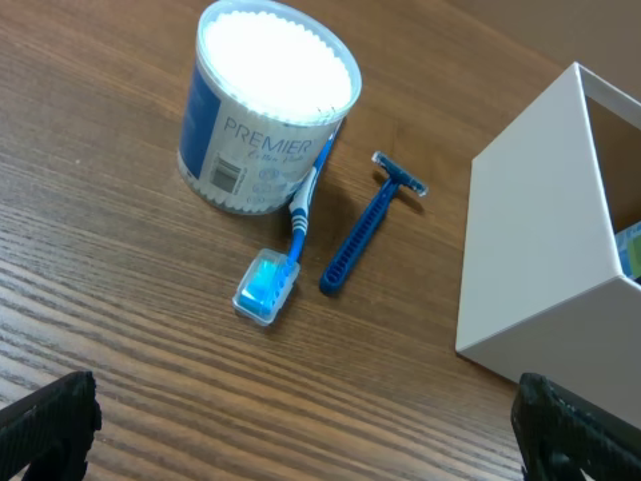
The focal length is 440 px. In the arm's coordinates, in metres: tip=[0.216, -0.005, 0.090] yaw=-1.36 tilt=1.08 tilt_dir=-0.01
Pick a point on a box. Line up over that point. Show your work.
Box: at (590, 162)
Going straight down, the gripper lands at: (209, 455)
Gap right in the picture ≈ 0.158 m
Gap up in the picture ≈ 0.131 m
Picture right, in the arm's axes = (cos(yaw), sin(yaw)) = (cos(-1.36), sin(-1.36)) = (0.209, -0.978)
Picture up, in the arm's axes = (-sin(yaw), cos(yaw)) = (0.978, 0.209)
Move = gap right * picture right + gap up * picture up = 0.158 * (0.209, -0.978) + 0.131 * (0.978, 0.209) = (0.161, -0.127) m
Goal = tip + move = (0.216, -0.005) + (0.161, -0.127) = (0.377, -0.132) m
Length of the move = sqrt(0.161^2 + (-0.127)^2) = 0.205 m
Lined up to begin with (within 0.02 m)? 0.205 >= 0.02, so no
